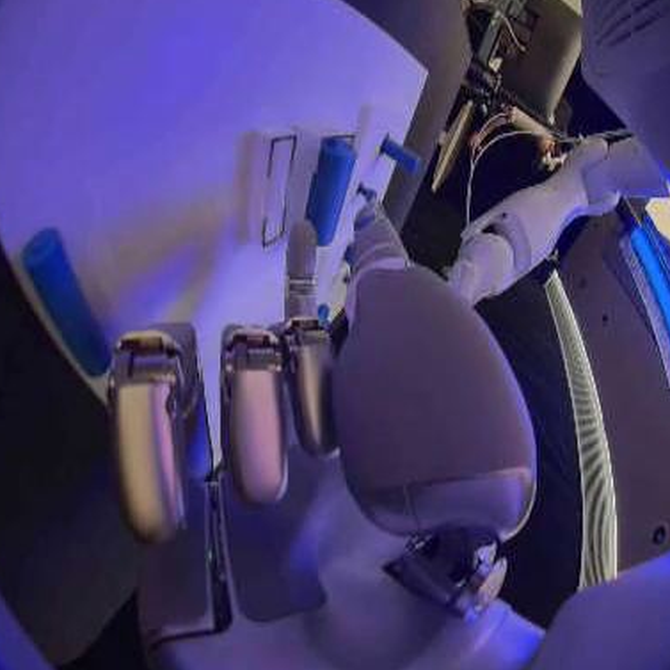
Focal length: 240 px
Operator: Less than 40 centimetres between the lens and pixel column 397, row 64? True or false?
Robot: true
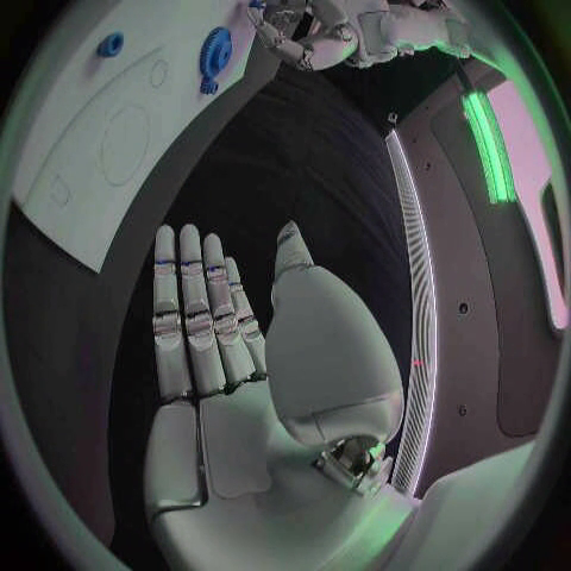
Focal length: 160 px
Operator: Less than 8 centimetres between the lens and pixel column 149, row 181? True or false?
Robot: false
